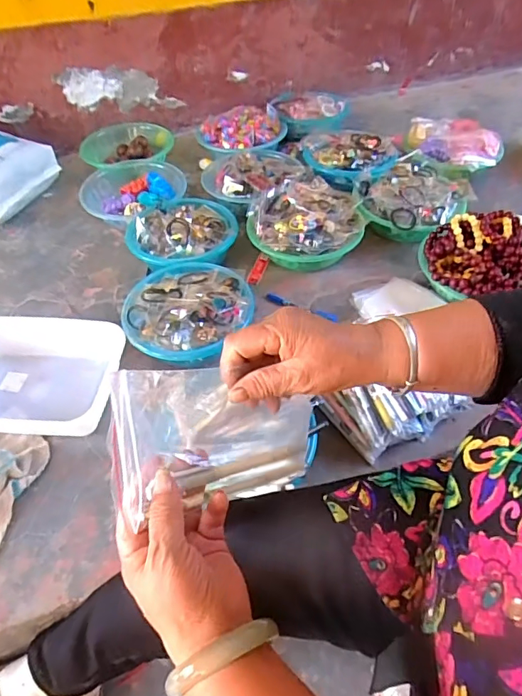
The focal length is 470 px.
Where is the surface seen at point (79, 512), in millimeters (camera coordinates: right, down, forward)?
(-255, 231, 663)

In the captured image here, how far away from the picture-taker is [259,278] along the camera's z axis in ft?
3.175

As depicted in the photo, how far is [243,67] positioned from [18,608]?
4.750 feet

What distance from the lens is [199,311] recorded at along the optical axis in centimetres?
79.9

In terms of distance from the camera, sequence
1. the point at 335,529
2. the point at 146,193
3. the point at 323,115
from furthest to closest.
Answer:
1. the point at 323,115
2. the point at 146,193
3. the point at 335,529

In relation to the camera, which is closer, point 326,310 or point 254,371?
point 254,371

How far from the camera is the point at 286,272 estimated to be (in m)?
1.002

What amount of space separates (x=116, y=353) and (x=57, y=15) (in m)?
0.961

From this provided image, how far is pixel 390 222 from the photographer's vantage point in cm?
99.7

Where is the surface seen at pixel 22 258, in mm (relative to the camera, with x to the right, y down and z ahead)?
(-543, -203, 1074)

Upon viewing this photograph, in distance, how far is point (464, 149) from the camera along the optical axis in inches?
44.80

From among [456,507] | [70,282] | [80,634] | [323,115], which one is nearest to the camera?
[456,507]

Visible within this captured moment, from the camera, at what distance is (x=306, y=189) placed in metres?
1.009

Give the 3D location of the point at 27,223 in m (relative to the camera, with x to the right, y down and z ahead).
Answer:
(-0.571, -0.305, 1.154)

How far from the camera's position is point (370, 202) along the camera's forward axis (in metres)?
1.032

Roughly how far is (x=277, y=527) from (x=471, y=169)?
1.010 m

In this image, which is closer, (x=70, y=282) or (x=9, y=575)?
(x=9, y=575)

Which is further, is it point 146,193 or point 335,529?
point 146,193

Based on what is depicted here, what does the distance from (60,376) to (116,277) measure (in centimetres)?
28.1

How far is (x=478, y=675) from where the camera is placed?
0.798 feet

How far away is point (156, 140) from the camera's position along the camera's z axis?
139.3 centimetres

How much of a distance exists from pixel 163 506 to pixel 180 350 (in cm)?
47.2

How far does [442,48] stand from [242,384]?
172.4cm
